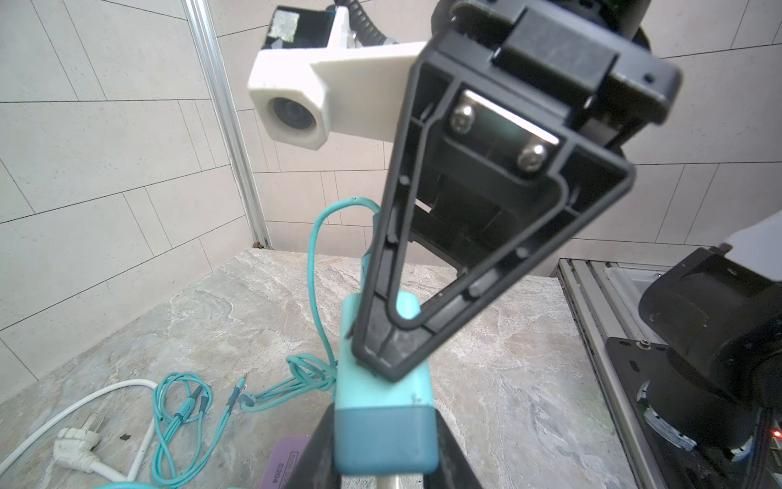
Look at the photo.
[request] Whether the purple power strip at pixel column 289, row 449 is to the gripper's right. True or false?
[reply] false
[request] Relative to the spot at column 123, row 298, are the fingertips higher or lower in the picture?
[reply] Lower.
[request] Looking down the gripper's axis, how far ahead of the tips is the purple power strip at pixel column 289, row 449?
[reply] Approximately 8.9cm.
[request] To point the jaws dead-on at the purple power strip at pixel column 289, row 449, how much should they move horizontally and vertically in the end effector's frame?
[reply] 7.8cm left, 16.5cm down.
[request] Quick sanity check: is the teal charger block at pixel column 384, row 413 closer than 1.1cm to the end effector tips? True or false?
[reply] false
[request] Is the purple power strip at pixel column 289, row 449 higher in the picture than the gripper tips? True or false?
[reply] False.
